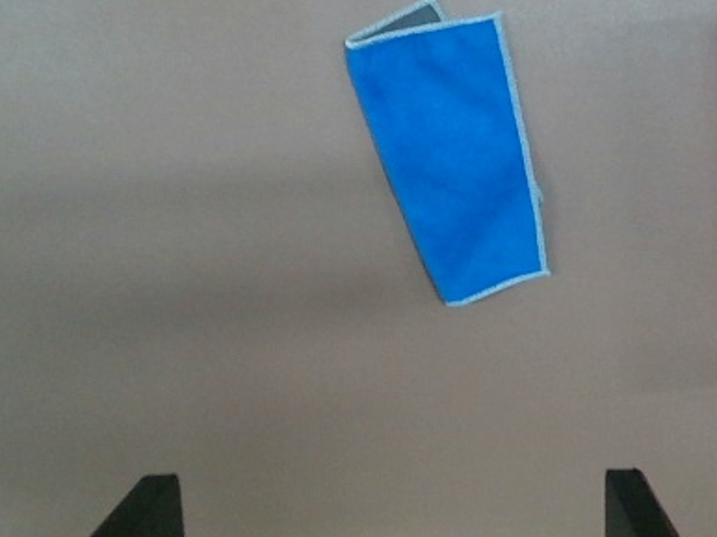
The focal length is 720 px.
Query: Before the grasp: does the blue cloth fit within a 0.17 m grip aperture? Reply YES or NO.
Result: YES
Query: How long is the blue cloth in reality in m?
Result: 0.257 m
